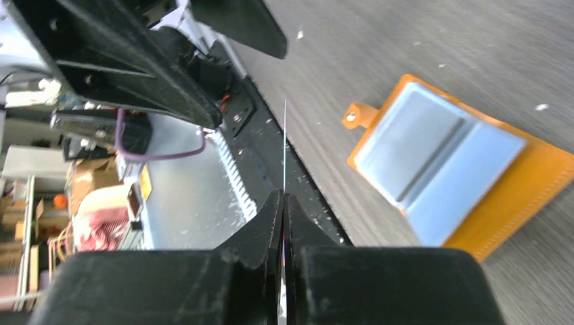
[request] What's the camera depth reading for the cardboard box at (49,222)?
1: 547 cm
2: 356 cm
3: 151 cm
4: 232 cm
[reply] 2
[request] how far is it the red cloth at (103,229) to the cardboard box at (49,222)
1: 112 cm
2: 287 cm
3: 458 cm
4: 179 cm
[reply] 2
